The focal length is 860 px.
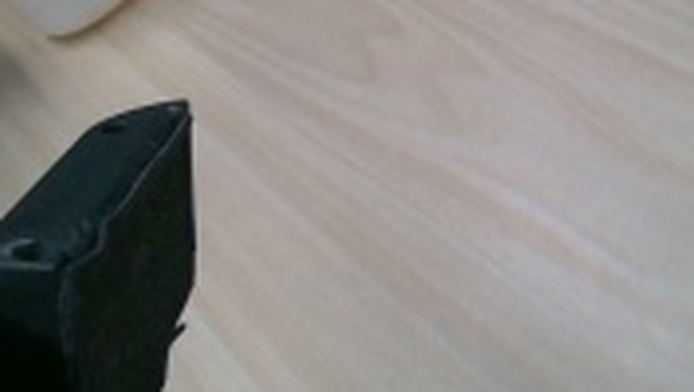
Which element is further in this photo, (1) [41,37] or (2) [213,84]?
(1) [41,37]

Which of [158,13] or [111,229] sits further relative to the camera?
[158,13]

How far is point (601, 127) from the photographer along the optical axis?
0.767ft

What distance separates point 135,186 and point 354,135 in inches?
7.29

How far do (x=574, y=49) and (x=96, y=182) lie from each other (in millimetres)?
201

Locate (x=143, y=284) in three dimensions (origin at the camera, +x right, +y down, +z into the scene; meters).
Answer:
(-0.019, 0.008, 0.084)

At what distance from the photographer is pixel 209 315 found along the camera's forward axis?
242 mm

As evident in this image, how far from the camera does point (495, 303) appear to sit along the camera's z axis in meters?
0.213

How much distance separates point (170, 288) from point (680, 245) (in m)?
0.150

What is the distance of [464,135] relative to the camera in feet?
0.817

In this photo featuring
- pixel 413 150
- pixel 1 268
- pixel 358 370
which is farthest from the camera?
pixel 413 150

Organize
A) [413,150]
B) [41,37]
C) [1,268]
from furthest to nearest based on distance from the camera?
[41,37], [413,150], [1,268]

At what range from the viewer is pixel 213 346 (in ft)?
0.770

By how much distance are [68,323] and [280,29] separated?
0.252 meters

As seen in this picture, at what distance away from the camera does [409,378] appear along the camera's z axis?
209mm

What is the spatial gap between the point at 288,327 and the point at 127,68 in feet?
0.480

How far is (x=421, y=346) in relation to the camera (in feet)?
0.699

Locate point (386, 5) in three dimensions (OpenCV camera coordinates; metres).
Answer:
(0.014, -0.068, 0.298)

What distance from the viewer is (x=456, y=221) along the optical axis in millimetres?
232

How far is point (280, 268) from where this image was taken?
24.3 cm

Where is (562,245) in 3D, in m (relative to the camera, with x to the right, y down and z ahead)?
(0.055, 0.012, 0.216)

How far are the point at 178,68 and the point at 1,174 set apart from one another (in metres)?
0.074

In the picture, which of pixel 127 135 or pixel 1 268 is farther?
pixel 127 135
